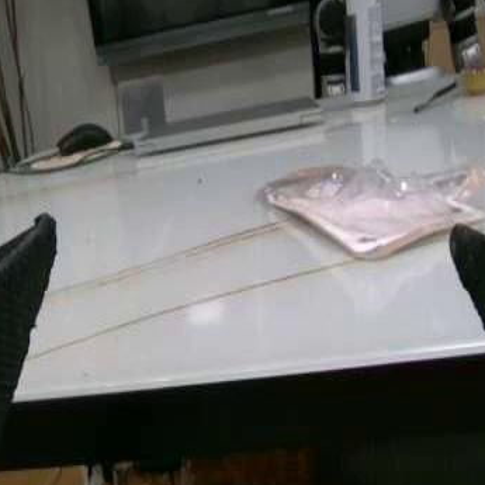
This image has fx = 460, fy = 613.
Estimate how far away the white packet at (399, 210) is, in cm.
35.3
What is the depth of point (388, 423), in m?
0.235
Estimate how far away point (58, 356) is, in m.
0.281
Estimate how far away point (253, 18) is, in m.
2.310
